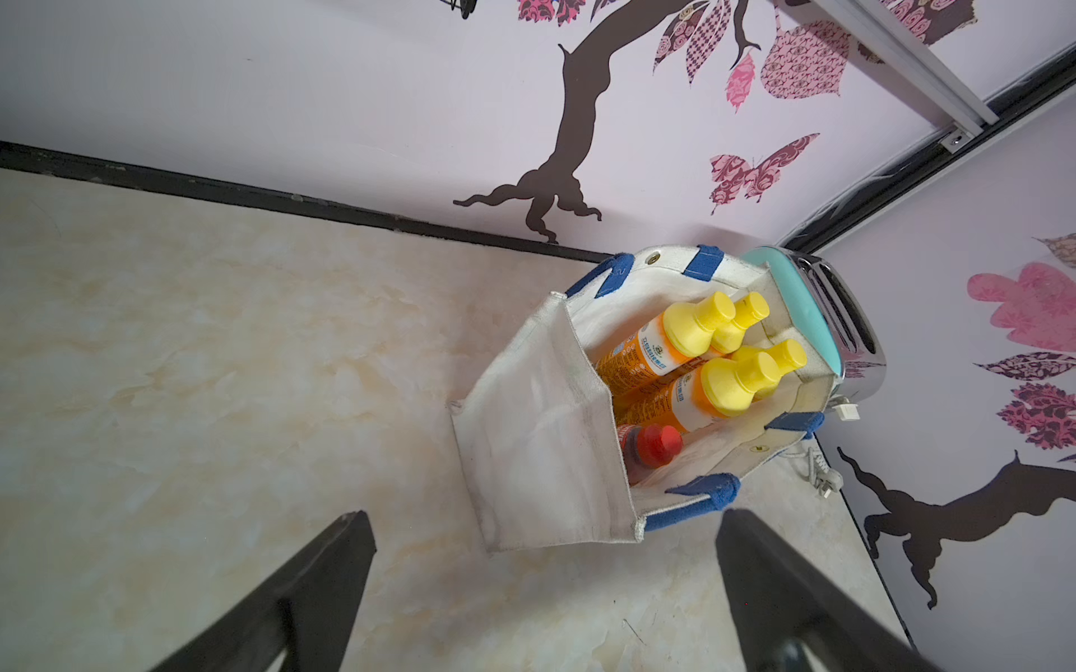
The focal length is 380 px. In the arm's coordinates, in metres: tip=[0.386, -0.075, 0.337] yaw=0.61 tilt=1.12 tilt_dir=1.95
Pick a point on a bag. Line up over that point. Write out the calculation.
Bag: at (532, 421)
Going straight down, the gripper lands at: (388, 579)
Offset right in the picture: about 0.068 m
Offset up in the picture: about 0.094 m
Picture right, in the arm's axes = (cos(yaw), sin(yaw)) = (cos(0.61), sin(0.61)) = (0.820, 0.573)
Picture up, in the arm's axes = (-sin(yaw), cos(yaw)) = (-0.573, 0.820)
Move = offset right * picture right + offset up * picture up = 0.068 * (0.820, 0.573) + 0.094 * (-0.573, 0.820) = (0.002, 0.116) m
New position = tip + move = (0.386, -0.075) + (0.002, 0.116) = (0.388, 0.041) m
Distance to move = sqrt(0.002^2 + 0.116^2) = 0.116 m
Lined up already (within 0.02 m)? 0.116 >= 0.02, so no
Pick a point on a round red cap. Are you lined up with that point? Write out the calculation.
Round red cap: at (659, 446)
Going straight down, the gripper lands at: (388, 579)
Offset right in the picture: about 0.155 m
Offset up in the picture: about 0.076 m
Picture right, in the arm's axes = (cos(yaw), sin(yaw)) = (cos(0.61), sin(0.61)) = (0.820, 0.573)
Picture up, in the arm's axes = (-sin(yaw), cos(yaw)) = (-0.573, 0.820)
Move = offset right * picture right + offset up * picture up = 0.155 * (0.820, 0.573) + 0.076 * (-0.573, 0.820) = (0.084, 0.151) m
New position = tip + move = (0.386, -0.075) + (0.084, 0.151) = (0.470, 0.076) m
Distance to move = sqrt(0.084^2 + 0.151^2) = 0.173 m
Lined up (within 0.02 m)? 0.173 >= 0.02, so no
